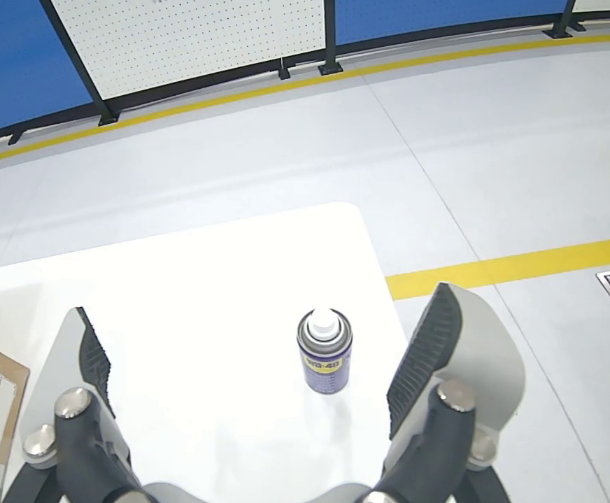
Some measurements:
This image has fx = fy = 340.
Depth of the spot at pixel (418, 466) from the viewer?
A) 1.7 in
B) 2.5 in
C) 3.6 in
B
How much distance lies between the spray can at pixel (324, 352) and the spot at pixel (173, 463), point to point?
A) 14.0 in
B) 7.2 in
B
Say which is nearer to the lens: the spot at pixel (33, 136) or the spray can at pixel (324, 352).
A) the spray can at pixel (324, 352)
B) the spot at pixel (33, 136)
A
